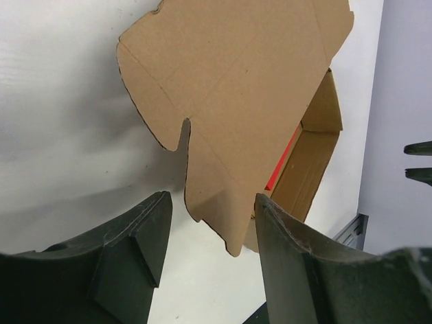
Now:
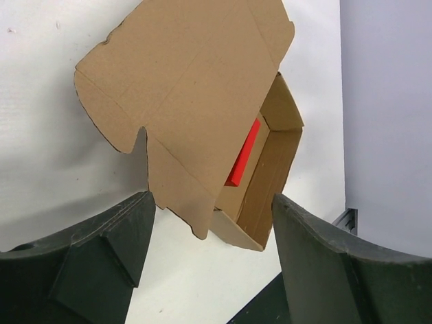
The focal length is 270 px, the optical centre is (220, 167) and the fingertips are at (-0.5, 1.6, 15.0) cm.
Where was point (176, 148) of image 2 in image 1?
[219, 146]
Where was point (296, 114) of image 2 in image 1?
[337, 116]
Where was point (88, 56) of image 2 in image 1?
[135, 27]
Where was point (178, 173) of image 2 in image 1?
[219, 176]
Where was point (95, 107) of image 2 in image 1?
[138, 90]
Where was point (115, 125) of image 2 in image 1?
[159, 115]
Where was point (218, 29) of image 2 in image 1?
[277, 11]
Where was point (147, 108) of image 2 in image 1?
[194, 96]
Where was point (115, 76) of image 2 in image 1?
[162, 54]
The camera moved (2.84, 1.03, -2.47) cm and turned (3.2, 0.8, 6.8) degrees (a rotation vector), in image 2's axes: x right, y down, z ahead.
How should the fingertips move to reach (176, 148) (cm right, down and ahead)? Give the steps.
In image 1: (219, 146)
Lens distortion: small
With the camera's turn undone = (219, 146) rotated by (-3.2, -0.8, -6.8) degrees = (214, 162)
Parallax in x = 214 − 176 = 38 px
Pixels from centre = 214 − 220 = -6 px
Depth = (focal length × move right − pixels from centre × move ahead) / parallax = (270 × 2.84 − (-6) × (-2.47)) / 38 = (766.8 − 14.82) / 38 = 751.98 / 38 = 19.8 cm
Right of the camera = (x − centre x) × depth / focal length = (176 − 220) × 19.8 / 270 = -3.2 cm
Down from the camera = (y − centre y) × depth / focal length = (148 − 167) × 19.8 / 270 = -1.4 cm
From the fingertips = (right, down, depth) − fingertips = (-3.2, -1.4, 19.8) − (-0.5, 1.6, 15.0) = (-2.7, -3.0, 4.8) cm
Between the fingers? no
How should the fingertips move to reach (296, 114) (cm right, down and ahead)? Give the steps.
In image 1: (337, 116)
Lens distortion: small
With the camera's turn undone = (337, 116) rotated by (-3.2, -0.8, -6.8) degrees = (326, 119)
Parallax in x = 326 − 296 = 30 px
Pixels from centre = 326 − 220 = 106 px
Depth = (focal length × move right − pixels from centre × move ahead) / parallax = (270 × 2.84 − 106 × (-2.47)) / 30 = (766.8 − (-261.82)) / 30 = 1028.62 / 30 = 34.3 cm
Right of the camera = (x − centre x) × depth / focal length = (296 − 220) × 34.3 / 270 = 9.7 cm
Down from the camera = (y − centre y) × depth / focal length = (114 − 167) × 34.3 / 270 = -6.7 cm
From the fingertips = (right, down, depth) − fingertips = (9.7, -6.7, 34.3) − (-0.5, 1.6, 15.0) = (10.2, -8.3, 19.3) cm
Between the fingers? no
